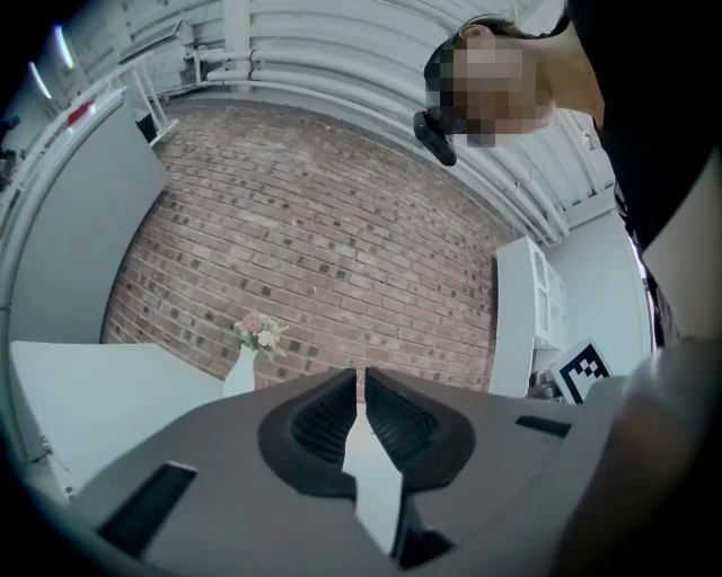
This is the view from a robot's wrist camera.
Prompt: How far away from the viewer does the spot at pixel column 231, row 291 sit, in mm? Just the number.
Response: 629

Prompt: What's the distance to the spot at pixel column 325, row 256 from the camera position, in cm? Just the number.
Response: 78.4

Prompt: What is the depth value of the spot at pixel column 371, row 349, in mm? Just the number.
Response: 753

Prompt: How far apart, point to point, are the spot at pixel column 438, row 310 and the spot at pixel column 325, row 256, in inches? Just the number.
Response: 26.7

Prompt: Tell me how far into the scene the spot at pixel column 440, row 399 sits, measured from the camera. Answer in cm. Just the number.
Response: 6.1

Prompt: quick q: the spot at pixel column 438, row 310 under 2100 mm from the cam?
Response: yes

